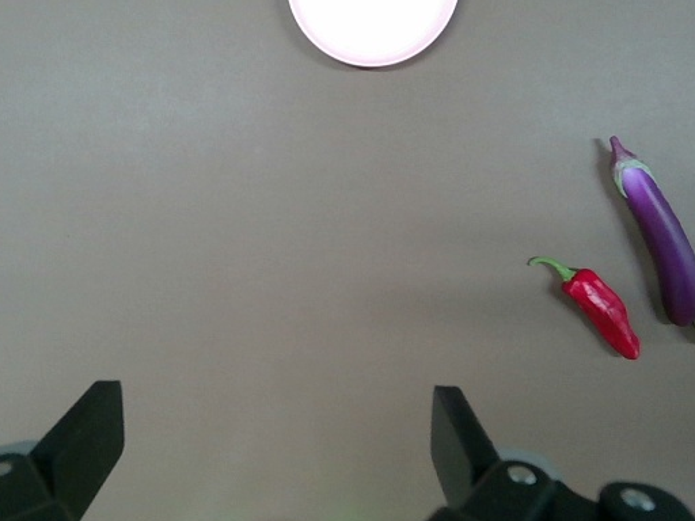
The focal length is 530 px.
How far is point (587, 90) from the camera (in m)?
0.628
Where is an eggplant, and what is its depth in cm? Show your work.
Position in the image: (669, 248)
Edge pixels: (628, 151), (694, 320)
Size in the image = √((694 - 628)² + (320 - 151)²) = 181 px
Real size ≈ 22.8 cm
Distance from the camera = focal length × real size / size in the image = 530 × 22.8 / 181 = 66.8 cm
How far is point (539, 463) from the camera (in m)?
0.691
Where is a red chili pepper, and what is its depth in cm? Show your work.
Position in the image: (592, 293)
Edge pixels: (553, 259), (638, 344)
Size in the image = √((638 - 553)² + (344 - 259)²) = 120 px
Real size ≈ 14.7 cm
Distance from the camera = focal length × real size / size in the image = 530 × 14.7 / 120 = 64.9 cm
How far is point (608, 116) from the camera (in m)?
0.631
